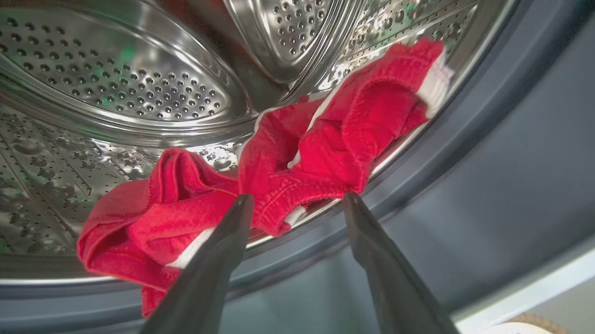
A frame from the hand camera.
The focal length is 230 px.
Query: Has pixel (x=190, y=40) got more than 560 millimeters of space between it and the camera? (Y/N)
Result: N
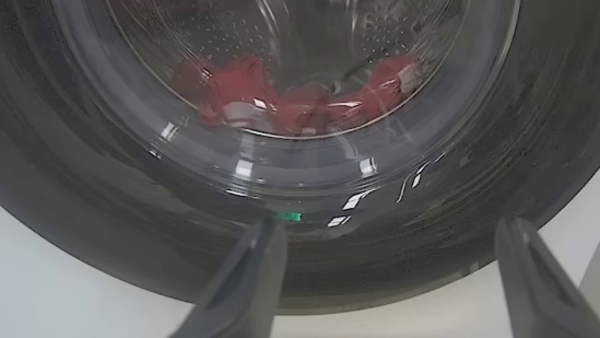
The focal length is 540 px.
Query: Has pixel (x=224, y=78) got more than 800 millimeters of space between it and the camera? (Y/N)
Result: N
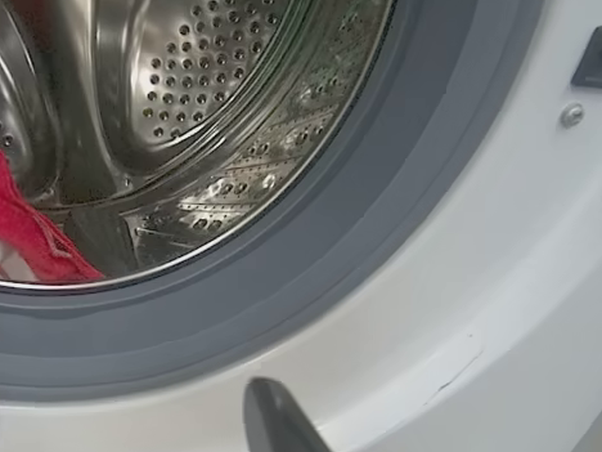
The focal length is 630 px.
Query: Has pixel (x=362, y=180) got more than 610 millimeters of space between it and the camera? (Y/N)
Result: N
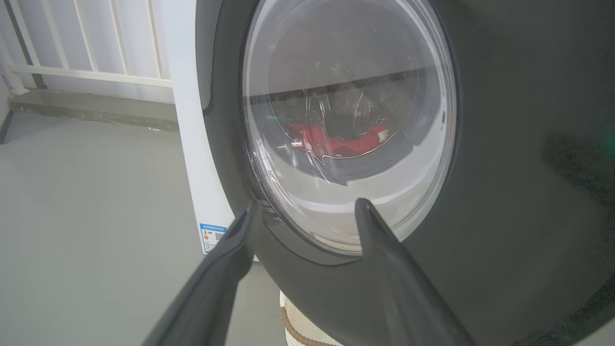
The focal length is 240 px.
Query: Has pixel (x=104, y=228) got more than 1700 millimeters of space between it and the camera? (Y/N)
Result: N
